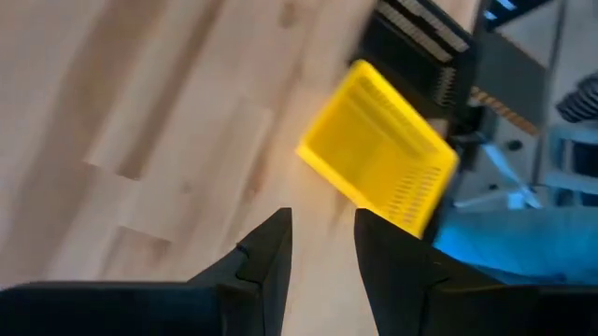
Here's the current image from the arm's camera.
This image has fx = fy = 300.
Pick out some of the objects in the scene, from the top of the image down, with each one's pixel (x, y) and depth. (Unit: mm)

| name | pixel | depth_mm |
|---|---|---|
| black plastic crate | [424, 53] | 403 |
| yellow plastic basket | [367, 141] | 362 |

